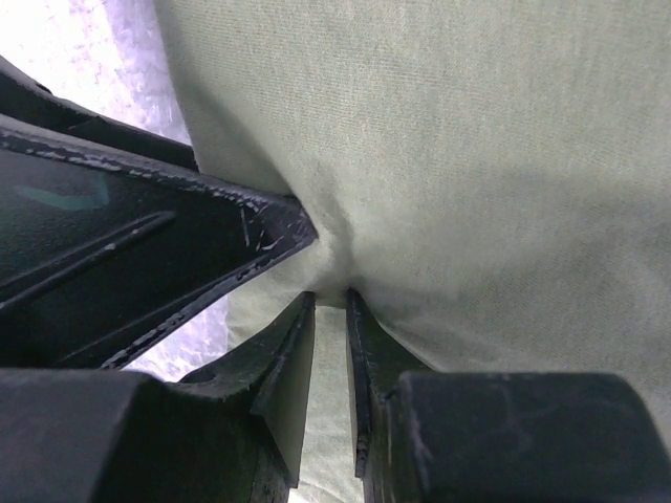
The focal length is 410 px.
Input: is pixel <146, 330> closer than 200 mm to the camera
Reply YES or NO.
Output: YES.
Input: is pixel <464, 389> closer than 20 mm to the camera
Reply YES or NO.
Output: NO.
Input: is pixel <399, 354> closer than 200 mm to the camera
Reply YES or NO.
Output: YES.
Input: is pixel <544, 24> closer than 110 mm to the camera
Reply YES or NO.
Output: YES.
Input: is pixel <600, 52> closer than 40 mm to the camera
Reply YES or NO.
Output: NO.
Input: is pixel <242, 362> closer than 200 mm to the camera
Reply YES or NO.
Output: YES.
